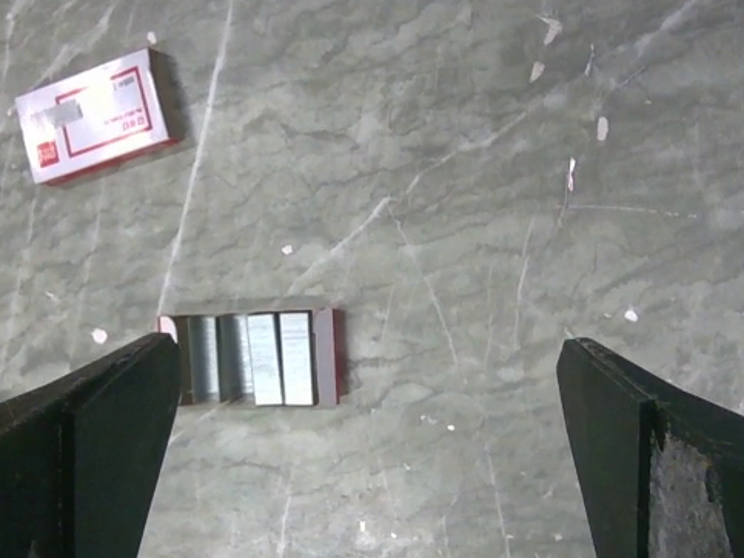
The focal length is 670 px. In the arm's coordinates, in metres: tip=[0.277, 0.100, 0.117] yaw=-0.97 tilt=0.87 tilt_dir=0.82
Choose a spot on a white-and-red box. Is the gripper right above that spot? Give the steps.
White-and-red box: pixel (102, 114)
Spot straight below the gripper: (453, 311)
Error right in the picture ≈ -0.145 m
Error up in the picture ≈ 0.080 m
Picture right, in the arm's axes = (cos(yaw), sin(yaw)) = (cos(-0.97), sin(-0.97)) = (0.565, -0.825)
Picture up, in the arm's axes = (-sin(yaw), cos(yaw)) = (0.825, 0.565)
Move = error right * picture right + error up * picture up = -0.145 * (0.565, -0.825) + 0.080 * (0.825, 0.565) = (-0.016, 0.165) m
Target = tip + move = (0.277, 0.100) + (-0.016, 0.165) = (0.261, 0.265) m
Distance to move = sqrt((-0.016)^2 + 0.165^2) = 0.166 m
Lined up (within 0.02 m)? 0.166 >= 0.02, so no
